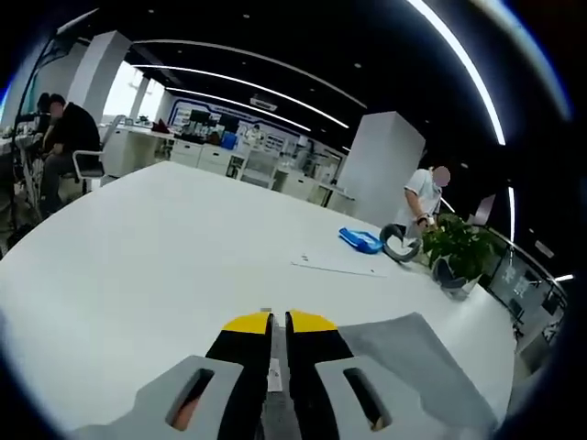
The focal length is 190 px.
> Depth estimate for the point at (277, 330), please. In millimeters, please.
200 millimeters
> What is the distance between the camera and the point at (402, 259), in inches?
23.8 inches
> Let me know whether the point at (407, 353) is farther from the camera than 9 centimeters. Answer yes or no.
yes
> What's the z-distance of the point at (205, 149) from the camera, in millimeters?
2189 millimeters
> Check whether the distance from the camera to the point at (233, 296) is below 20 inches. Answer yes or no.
yes
